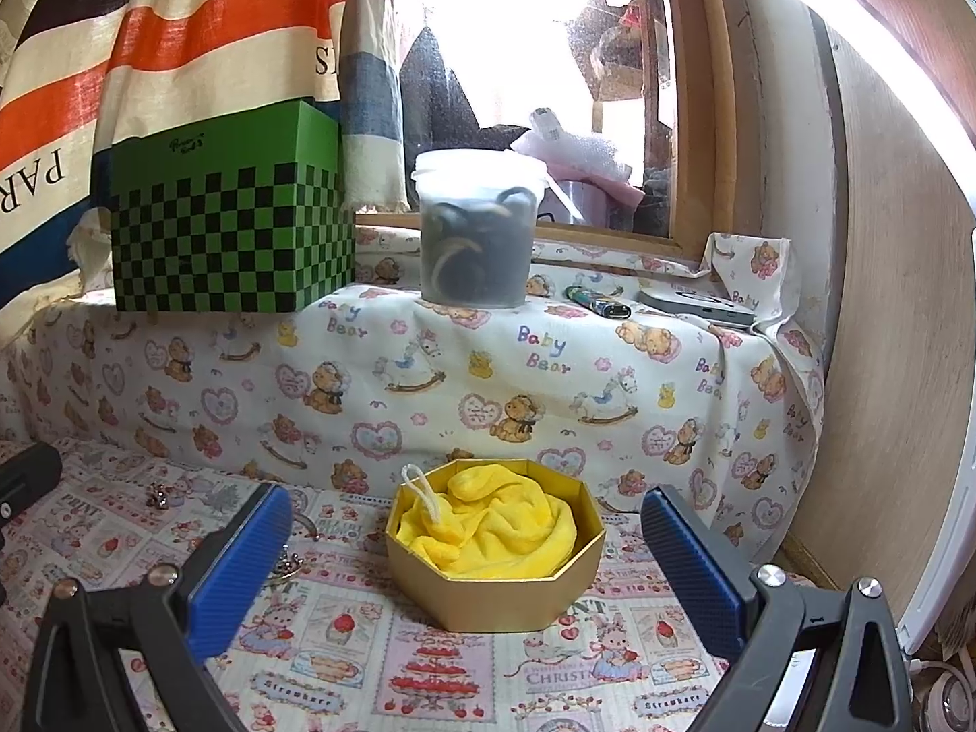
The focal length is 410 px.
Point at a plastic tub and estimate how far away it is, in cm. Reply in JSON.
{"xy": [480, 199], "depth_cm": 24.7}
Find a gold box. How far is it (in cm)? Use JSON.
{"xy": [462, 604], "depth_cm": 17.4}
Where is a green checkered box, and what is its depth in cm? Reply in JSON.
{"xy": [229, 215], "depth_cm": 21.5}
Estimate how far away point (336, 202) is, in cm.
28.4
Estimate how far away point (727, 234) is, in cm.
32.7
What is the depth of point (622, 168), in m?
0.407
